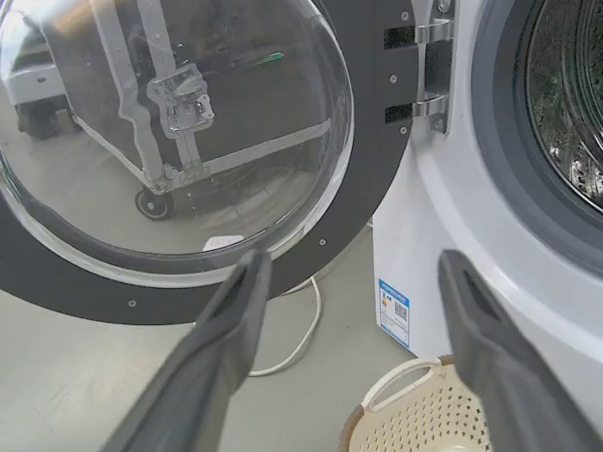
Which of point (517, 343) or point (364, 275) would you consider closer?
point (517, 343)

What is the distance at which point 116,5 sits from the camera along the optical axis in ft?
1.01

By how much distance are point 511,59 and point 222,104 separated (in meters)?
0.28

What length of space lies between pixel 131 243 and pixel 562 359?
44.3cm

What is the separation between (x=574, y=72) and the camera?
65.4 centimetres

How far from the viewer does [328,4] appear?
0.36 metres

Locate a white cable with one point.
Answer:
[318,301]

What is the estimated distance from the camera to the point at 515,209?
16.98 inches

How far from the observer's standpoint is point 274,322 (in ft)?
2.74

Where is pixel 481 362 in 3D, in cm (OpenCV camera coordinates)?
(3.5, 2.7, 7.8)

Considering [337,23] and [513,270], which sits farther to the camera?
[513,270]

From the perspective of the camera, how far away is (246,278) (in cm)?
10.0

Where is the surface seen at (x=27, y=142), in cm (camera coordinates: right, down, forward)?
(-20.5, -6.2, 33.5)

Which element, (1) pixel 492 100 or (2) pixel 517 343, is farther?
(1) pixel 492 100

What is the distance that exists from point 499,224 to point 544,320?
115mm

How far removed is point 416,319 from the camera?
0.63 metres

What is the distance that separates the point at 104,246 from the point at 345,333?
0.52 meters

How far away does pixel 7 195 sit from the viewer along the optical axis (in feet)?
1.14
